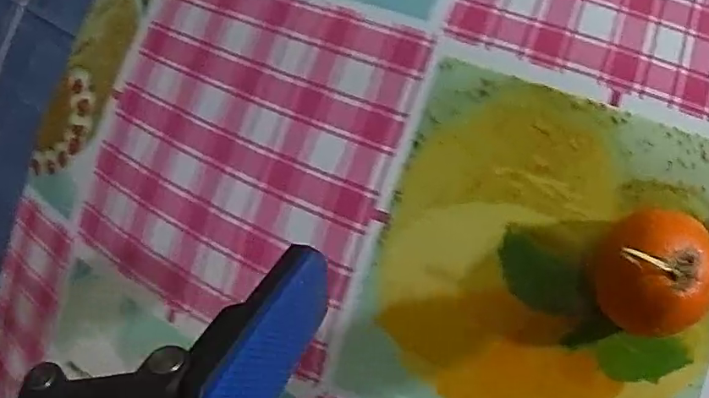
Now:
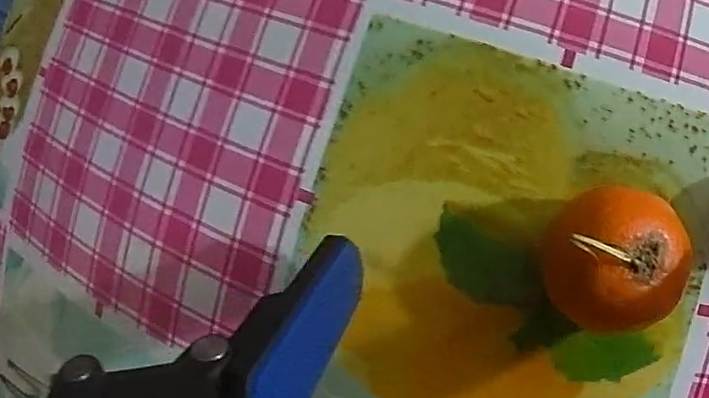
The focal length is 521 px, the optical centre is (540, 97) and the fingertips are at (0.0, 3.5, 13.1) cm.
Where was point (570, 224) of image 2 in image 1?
[618, 241]
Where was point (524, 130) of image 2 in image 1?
[577, 160]
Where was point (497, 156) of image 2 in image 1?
[552, 183]
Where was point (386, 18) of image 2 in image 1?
[454, 60]
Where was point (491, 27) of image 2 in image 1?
[547, 70]
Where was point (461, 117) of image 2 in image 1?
[522, 149]
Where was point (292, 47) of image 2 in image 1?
[367, 83]
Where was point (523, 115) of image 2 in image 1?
[575, 147]
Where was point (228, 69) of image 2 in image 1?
[306, 101]
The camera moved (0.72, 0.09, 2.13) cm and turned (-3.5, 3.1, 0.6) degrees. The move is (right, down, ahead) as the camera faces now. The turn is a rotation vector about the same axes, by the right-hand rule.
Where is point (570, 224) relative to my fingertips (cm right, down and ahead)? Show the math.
In image 1: (618, 241)
Lens distortion: too large to triangulate
Depth ≈ 11.3 cm
Right of the camera = (x - centre x) · depth / focal length = (570 - 540) · 11.3 / 521 = 0.7 cm
Down from the camera = (y - centre y) · depth / focal length = (224 - 97) · 11.3 / 521 = 2.8 cm
Offset = (right, down, depth) - fingertips = (0.7, 2.8, 11.3) - (0.0, 3.5, 13.1) = (0.7, -0.7, -1.8) cm
Between the fingers? maybe
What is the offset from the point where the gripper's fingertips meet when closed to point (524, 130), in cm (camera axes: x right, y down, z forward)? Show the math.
In image 1: (577, 160)
Lens distortion: small
Without the rotation = (577, 160) rotated by (3.5, -3.1, -0.6) degrees = (549, 128)
Parallax in x = 549 - 524 = 25 px
Pixels from centre = 549 - 540 = 9 px
Depth = (focal length · move right - pixels from centre · move ahead) / parallax = (521 · 0.72 - 9 · 2.13) / 25 = (375.12 - 19.17) / 25 = 355.95 / 25 = 14.2 cm
Right of the camera = (x - centre x) · depth / focal length = (524 - 540) · 14.2 / 521 = -0.4 cm
Down from the camera = (y - centre y) · depth / focal length = (130 - 97) · 14.2 / 521 = 0.9 cm
Offset = (right, down, depth) - fingertips = (-0.4, 0.9, 14.2) - (0.0, 3.5, 13.1) = (-0.4, -2.6, 1.1) cm
Between the fingers? no
